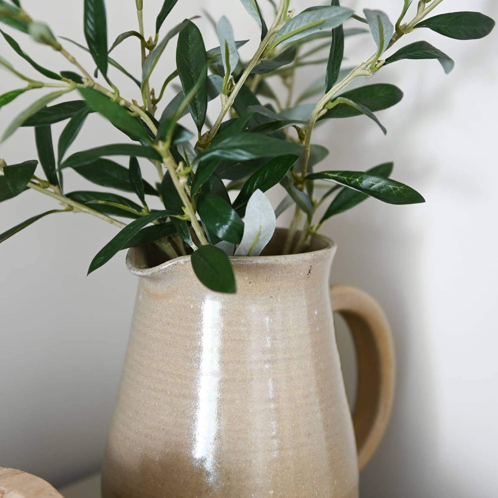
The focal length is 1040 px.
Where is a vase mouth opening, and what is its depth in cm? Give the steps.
Position in the image: (267, 258)
Endpoints: (126, 263), (336, 247)
Span in the image = sqrt((336 - 126)^2 + (263 - 247)^2) = 211 px
True span ≈ 12.4 cm
Distance = focal length * true span / span in the image = 1040 * 12.4 / 211 = 61.1 cm
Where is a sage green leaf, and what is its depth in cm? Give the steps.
Position in the image: (372, 186)
Endpoints: (312, 172), (424, 199)
Span in the image = sqrt((424 - 312)^2 + (199 - 172)^2) = 115 px
True span ≈ 6.6 cm
Distance = focal length * true span / span in the image = 1040 * 6.6 / 115 = 59.7 cm
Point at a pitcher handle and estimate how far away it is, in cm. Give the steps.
Position in the image: (368, 366)
Endpoints: (356, 287), (366, 463)
Span in the image = sqrt((366 - 356)^2 + (463 - 287)^2) = 176 px
True span ≈ 12.0 cm
Distance = focal length * true span / span in the image = 1040 * 12.0 / 176 = 70.9 cm
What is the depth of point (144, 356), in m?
0.593
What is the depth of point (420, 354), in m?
0.739
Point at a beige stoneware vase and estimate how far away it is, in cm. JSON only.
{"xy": [242, 432], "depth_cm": 56.4}
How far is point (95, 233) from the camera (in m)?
0.780
